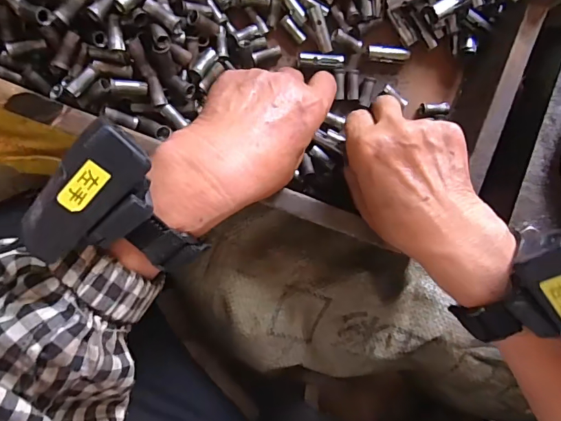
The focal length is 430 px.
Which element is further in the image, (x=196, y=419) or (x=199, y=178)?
(x=196, y=419)

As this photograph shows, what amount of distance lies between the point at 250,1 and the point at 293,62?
0.188 ft

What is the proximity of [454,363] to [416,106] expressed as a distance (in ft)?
0.751

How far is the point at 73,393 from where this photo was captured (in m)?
0.262

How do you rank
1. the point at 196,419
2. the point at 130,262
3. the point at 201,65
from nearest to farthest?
the point at 130,262
the point at 201,65
the point at 196,419

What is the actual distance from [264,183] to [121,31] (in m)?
0.141

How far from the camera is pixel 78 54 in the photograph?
29.2 centimetres

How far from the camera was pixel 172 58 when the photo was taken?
30.2 cm

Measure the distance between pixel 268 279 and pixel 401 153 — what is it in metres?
0.160

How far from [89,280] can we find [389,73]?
0.929ft

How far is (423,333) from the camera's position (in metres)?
0.369

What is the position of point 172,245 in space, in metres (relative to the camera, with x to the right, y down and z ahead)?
(-0.059, 0.019, 0.242)

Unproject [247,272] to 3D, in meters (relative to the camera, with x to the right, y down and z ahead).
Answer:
(-0.027, 0.050, 0.362)

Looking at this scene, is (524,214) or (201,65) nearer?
(201,65)

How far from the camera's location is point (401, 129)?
0.900ft

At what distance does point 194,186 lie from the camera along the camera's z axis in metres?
0.241

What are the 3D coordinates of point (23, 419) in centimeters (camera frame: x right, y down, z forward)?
(-13.2, 10.6, 23.2)

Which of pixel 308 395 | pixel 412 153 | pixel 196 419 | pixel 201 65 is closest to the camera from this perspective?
pixel 412 153

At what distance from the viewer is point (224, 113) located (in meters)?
0.263

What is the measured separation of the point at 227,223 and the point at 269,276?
0.186 feet

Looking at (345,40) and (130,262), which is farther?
(345,40)

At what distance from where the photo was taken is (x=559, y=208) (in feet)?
1.152

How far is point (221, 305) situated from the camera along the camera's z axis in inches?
14.46
